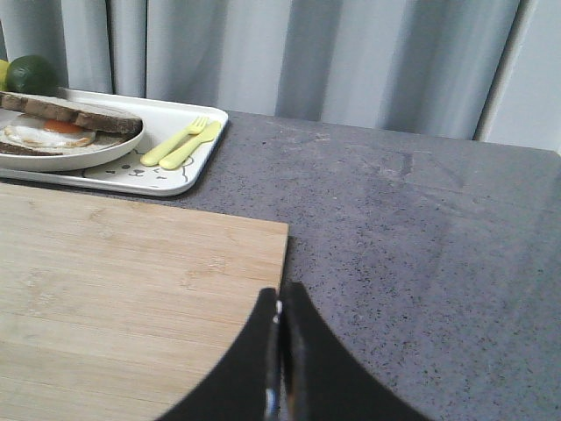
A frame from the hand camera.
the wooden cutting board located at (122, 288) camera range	0.316 meters
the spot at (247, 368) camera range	0.075 meters
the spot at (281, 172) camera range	0.540 meters
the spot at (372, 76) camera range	0.693 meters
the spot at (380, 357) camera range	0.305 meters
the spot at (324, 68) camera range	0.715 meters
